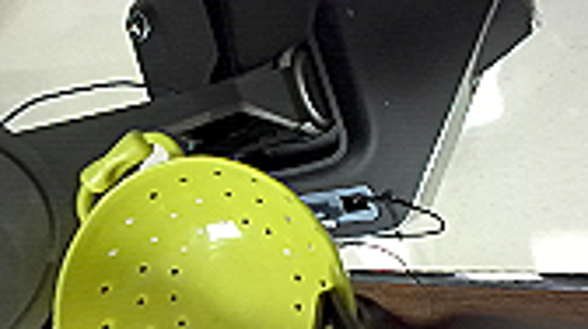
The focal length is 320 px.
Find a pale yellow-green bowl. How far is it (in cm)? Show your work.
Location: (201, 250)
Edge pixels: (78, 229), (323, 229)
Size in pixels = 323 - 78 = 245 px
Physical size: about 11.2 cm
Distance = focal length * physical size / size in pixels = 320 * 11.2 / 245 = 14.6 cm
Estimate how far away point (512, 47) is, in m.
0.419
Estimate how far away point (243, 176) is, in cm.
14.2
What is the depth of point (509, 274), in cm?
71.5
